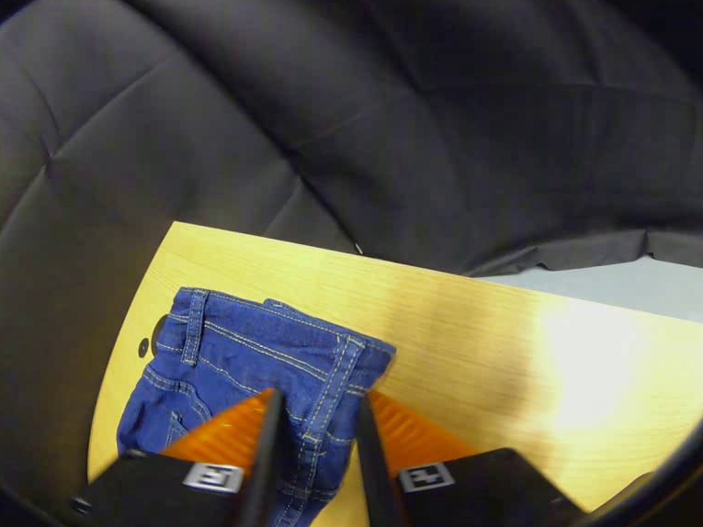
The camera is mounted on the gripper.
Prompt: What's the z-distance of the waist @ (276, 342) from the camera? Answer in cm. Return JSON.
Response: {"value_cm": 14.5}

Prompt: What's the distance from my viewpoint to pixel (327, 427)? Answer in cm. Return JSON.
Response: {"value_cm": 11.2}

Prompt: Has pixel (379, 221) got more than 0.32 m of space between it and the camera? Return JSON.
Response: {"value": true}

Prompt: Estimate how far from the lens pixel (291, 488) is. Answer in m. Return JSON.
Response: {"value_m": 0.098}

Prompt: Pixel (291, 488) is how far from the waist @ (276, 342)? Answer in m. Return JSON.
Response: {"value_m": 0.089}

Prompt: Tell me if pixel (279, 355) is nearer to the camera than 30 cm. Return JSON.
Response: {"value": true}

